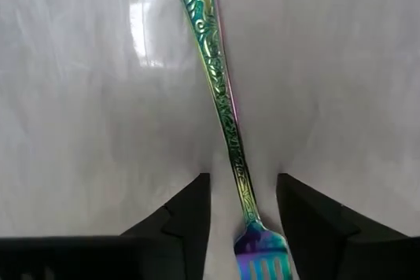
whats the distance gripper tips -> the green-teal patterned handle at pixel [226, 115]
3.2cm
